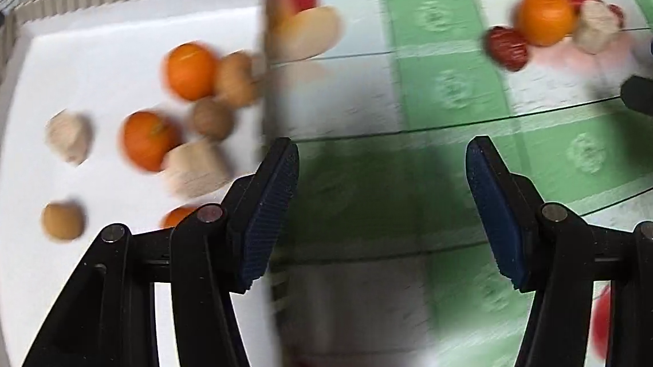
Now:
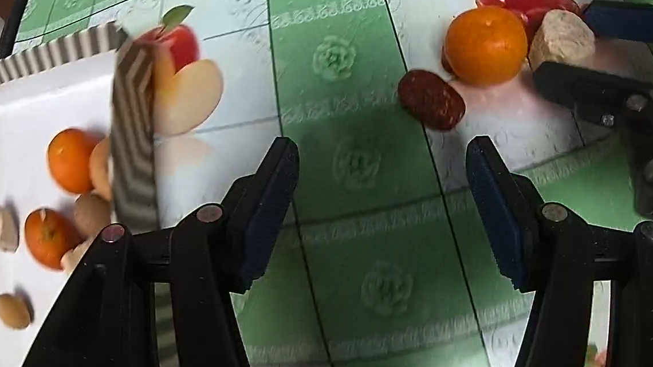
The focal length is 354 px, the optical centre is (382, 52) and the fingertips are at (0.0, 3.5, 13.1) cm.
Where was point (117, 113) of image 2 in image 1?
[257, 32]
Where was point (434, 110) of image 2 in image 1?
[509, 56]
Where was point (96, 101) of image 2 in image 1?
[213, 29]
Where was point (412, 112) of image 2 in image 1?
[494, 55]
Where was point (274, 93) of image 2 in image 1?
[387, 36]
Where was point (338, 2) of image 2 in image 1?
out of view
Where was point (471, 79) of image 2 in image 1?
[532, 40]
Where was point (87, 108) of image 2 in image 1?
[206, 36]
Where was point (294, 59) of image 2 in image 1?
[402, 14]
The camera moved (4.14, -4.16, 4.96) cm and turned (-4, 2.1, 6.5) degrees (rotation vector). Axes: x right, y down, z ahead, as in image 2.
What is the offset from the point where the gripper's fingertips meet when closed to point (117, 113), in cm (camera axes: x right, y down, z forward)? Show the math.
Same point in image 1: (257, 32)
Lens distortion: too large to triangulate
Depth: about 11.2 cm
Right of the camera: about -10.7 cm
Down from the camera: about 2.5 cm
Offset = (right, down, depth) - fingertips = (-10.7, 2.5, 11.2) - (0.0, 3.5, 13.1) = (-10.7, -1.0, -1.9) cm
Between the fingers? no
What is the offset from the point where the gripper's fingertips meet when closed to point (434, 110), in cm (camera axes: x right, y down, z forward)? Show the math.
Same point in image 1: (509, 56)
Lens distortion: small
Without the rotation = (509, 56) rotated by (4, -2.1, -6.5) degrees = (493, 18)
Shift in y = 18 - 110 = -92 px
Pixels from centre = 18 - 52 = -34 px
Depth = (focal length * move down - pixels from centre * move ahead) / shift = (354 * (-4.16) - (-34) * 4.96) / (-92) = (-1472.64 - (-168.64)) / (-92) = -1304 / (-92) = 14.2 cm
Right of the camera = (x - centre x) * depth / focal length = (434 - 382) * 14.2 / 354 = 2.1 cm
Down from the camera = (y - centre y) * depth / focal length = (110 - 52) * 14.2 / 354 = 2.3 cm
Offset = (right, down, depth) - fingertips = (2.1, 2.3, 14.2) - (0.0, 3.5, 13.1) = (2.1, -1.2, 1.1) cm
Between the fingers? maybe
